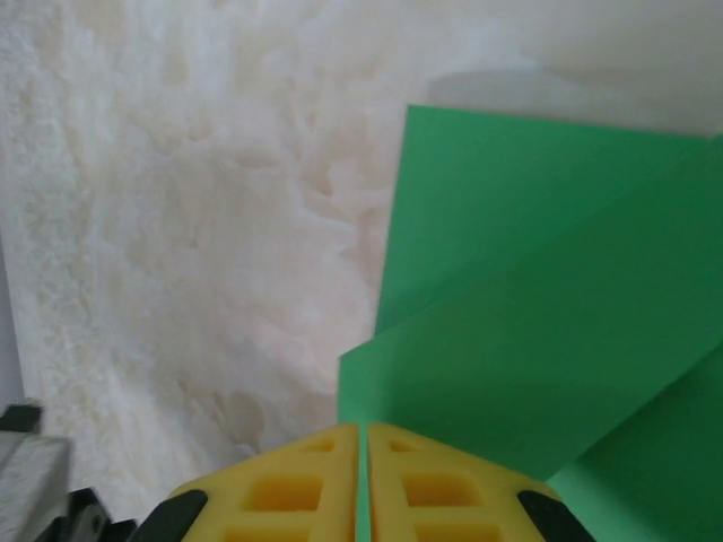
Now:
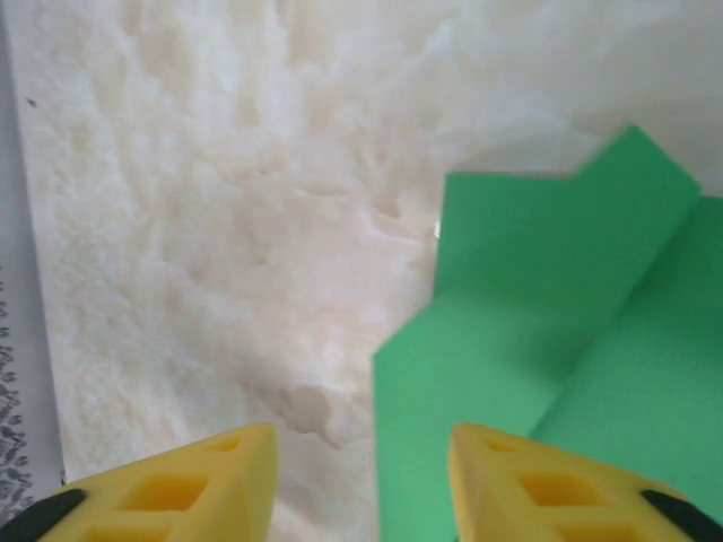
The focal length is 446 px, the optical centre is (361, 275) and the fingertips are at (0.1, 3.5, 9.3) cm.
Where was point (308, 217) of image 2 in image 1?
[238, 193]
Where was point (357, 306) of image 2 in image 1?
[288, 302]
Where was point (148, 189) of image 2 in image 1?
[88, 157]
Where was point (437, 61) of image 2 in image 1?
out of view
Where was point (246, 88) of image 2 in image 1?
[174, 35]
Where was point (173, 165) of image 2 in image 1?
[109, 130]
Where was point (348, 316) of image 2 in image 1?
[279, 314]
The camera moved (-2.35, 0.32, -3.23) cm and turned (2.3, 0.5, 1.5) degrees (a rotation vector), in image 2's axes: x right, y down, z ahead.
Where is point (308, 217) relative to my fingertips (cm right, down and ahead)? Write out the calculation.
Match in image 1: (238, 193)
Lens distortion: small
With the camera's turn undone = (238, 193) rotated by (-2.3, -0.5, -1.5) degrees = (233, 214)
Disparity in x = 233 − 308 = -75 px
Pixels from centre = 233 − 361 = -128 px
Depth = (focal length × move right − pixels from centre × move ahead) / disparity = (446 × (-2.35) − (-128) × (-3.23)) / (-75) = (-1048.1 − 413.44) / (-75) = -1461.54 / (-75) = 19.5 cm
Right of the camera = (x − centre x) × depth / focal length = (308 − 361) × 19.5 / 446 = -2.3 cm
Down from the camera = (y − centre y) × depth / focal length = (217 − 275) × 19.5 / 446 = -2.5 cm
Offset = (right, down, depth) − fingertips = (-2.3, -2.5, 19.5) − (0.1, 3.5, 9.3) = (-2.4, -6.0, 10.2) cm
Is that point where the fingertips would close? no
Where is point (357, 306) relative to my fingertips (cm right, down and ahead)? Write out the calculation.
Match in image 1: (288, 302)
Lens distortion: small
With the camera's turn undone = (288, 302) rotated by (-2.3, -0.5, -1.5) degrees = (285, 322)
Disparity in x = 285 − 357 = -72 px
Pixels from centre = 285 − 361 = -76 px
Depth = (focal length × move right − pixels from centre × move ahead) / disparity = (446 × (-2.35) − (-76) × (-3.23)) / (-72) = (-1048.1 − 245.48) / (-72) = -1293.58 / (-72) = 18.0 cm
Right of the camera = (x − centre x) × depth / focal length = (357 − 361) × 18.0 / 446 = -0.2 cm
Down from the camera = (y − centre y) × depth / focal length = (306 − 275) × 18.0 / 446 = 1.3 cm
Offset = (right, down, depth) − fingertips = (-0.2, 1.3, 18.0) − (0.1, 3.5, 9.3) = (-0.3, -2.2, 8.7) cm
Is that point where the fingertips would close? no
